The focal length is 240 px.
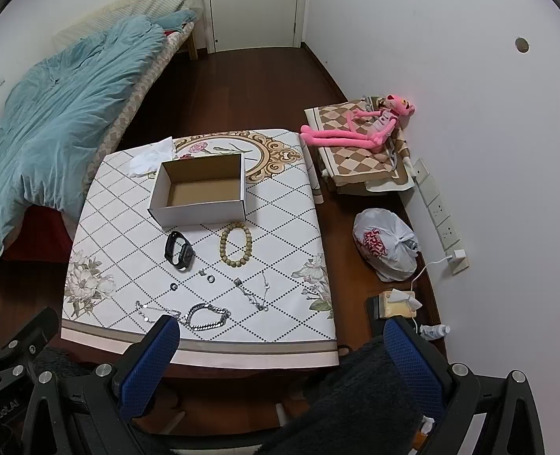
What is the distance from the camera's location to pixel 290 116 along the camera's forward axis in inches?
54.21

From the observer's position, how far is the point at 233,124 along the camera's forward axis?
4.325ft

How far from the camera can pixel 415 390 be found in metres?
0.068

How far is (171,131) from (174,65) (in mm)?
1215

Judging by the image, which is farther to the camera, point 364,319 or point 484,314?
point 364,319

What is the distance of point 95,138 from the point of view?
55.6cm

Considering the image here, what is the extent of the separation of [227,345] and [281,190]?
0.325 m

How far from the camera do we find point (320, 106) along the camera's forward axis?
57.28 inches

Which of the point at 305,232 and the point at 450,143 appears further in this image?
the point at 450,143

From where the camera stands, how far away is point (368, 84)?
1073 mm

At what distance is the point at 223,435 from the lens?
322 mm

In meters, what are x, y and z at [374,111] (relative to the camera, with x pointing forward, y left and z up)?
(0.970, -0.429, 0.541)

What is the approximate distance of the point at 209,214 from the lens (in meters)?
0.443

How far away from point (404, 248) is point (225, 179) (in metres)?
0.639

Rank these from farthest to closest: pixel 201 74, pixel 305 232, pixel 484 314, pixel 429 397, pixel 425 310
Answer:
pixel 201 74, pixel 425 310, pixel 484 314, pixel 305 232, pixel 429 397

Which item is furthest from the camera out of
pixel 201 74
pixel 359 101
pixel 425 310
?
pixel 201 74

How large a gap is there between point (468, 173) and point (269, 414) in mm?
990

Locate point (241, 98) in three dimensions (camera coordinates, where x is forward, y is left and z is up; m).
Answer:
(1.470, 0.258, 0.877)

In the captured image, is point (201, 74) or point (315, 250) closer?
point (315, 250)

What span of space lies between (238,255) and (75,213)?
471mm

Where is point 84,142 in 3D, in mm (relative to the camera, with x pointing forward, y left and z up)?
(502, 559, 261)

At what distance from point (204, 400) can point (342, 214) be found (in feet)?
2.976

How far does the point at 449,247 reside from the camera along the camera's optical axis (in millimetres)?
684
